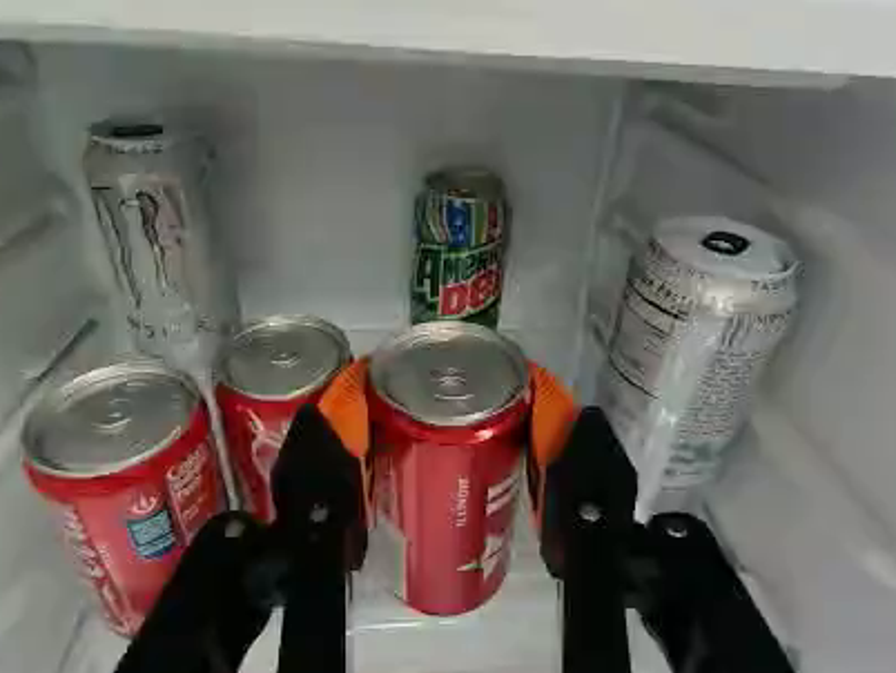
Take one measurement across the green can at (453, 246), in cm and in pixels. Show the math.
True size ≈ 6.3 cm
Opposite edges: (414, 245), (508, 248)
Apparent size = sqrt((508 - 414)^2 + (248 - 245)^2) = 94 px
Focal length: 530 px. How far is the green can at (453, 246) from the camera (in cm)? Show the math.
Distance from the camera = focal length * true size / apparent size = 530 * 6.3 / 94 = 35.5 cm
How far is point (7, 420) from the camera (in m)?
0.30
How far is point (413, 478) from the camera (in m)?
0.17
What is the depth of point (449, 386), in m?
0.17
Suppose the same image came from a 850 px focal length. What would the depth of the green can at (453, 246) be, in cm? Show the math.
Distance from the camera = focal length * true size / apparent size = 850 * 6.3 / 94 = 57.0 cm
